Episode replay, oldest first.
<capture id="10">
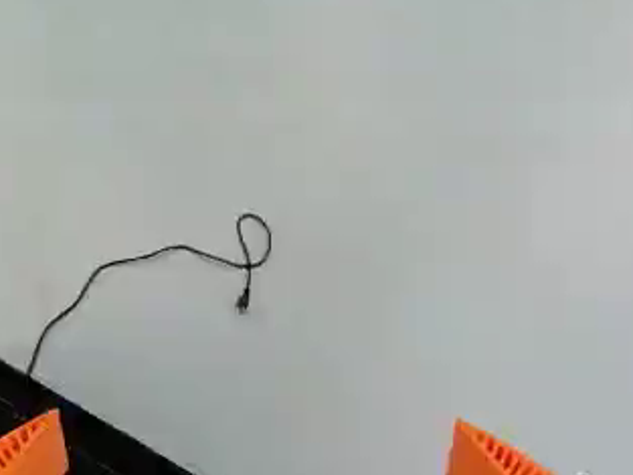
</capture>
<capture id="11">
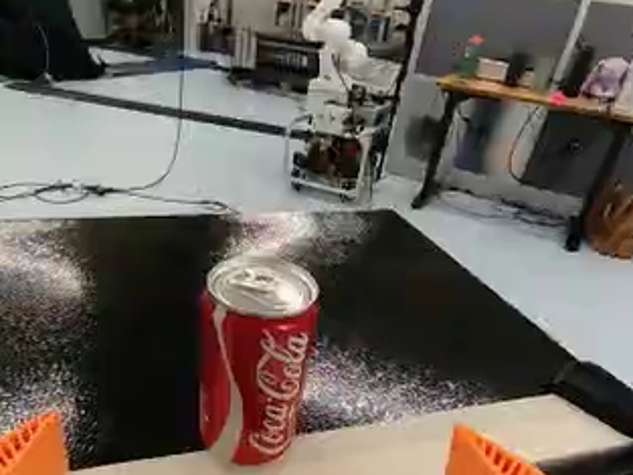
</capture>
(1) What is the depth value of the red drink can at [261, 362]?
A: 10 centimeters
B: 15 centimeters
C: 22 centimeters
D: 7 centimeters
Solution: C
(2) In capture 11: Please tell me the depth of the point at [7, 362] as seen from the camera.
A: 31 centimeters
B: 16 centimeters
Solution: A
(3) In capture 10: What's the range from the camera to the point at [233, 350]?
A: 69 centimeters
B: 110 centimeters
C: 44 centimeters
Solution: B
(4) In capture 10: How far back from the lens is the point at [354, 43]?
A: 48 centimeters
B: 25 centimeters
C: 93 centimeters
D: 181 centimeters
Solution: D
